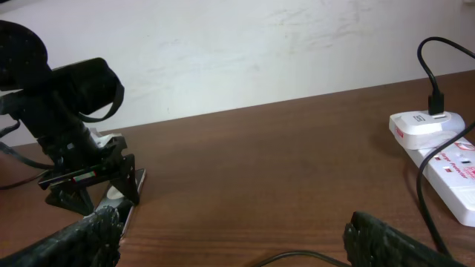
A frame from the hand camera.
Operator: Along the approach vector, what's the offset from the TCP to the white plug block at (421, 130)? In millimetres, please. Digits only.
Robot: 206
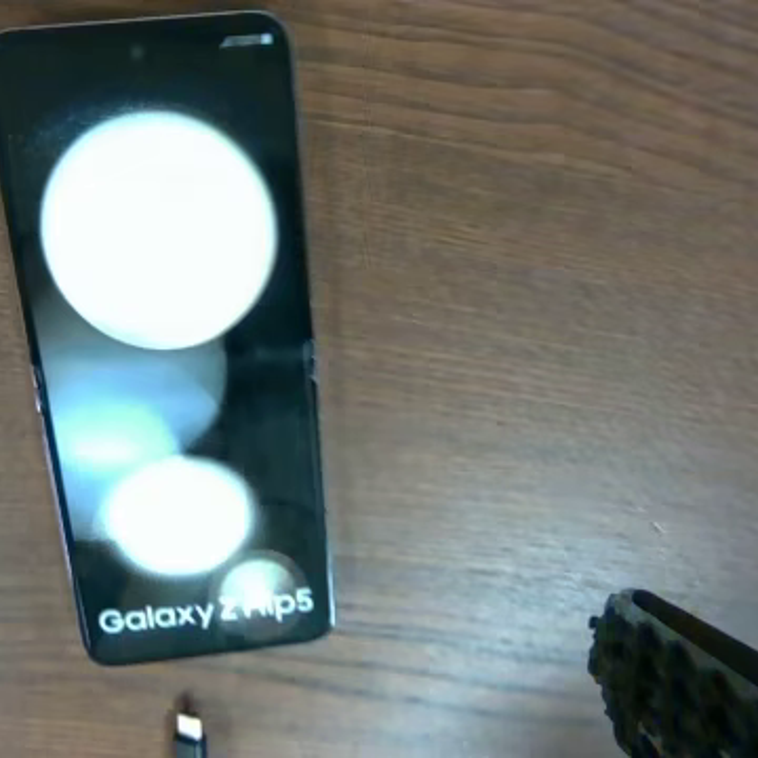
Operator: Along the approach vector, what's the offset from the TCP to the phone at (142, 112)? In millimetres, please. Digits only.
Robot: 96
